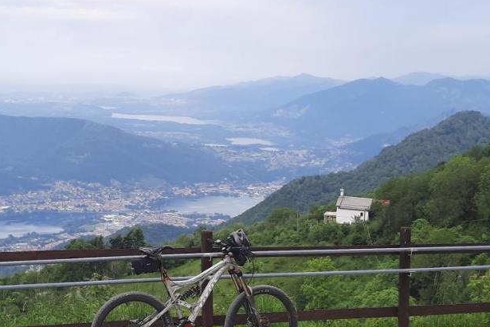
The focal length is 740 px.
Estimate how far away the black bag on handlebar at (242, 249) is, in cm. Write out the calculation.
Opposite edges: (233, 231), (247, 262)
True size ≈ 29.1 cm
Size in the image = √((247 − 233)² + (262 − 231)²) = 34 px
Depth = focal length × true size / size in the image = 740 × 29.1 / 34 = 633.4 cm
